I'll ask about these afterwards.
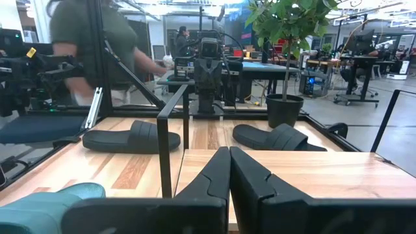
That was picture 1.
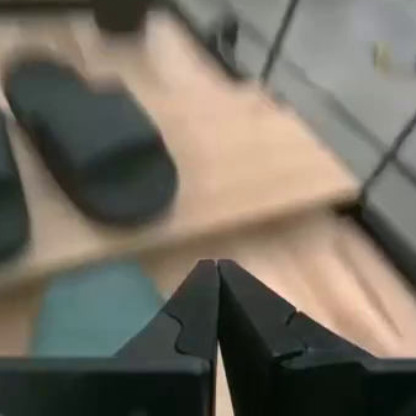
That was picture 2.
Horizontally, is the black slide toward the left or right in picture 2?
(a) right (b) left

(b)

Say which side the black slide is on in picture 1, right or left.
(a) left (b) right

(b)

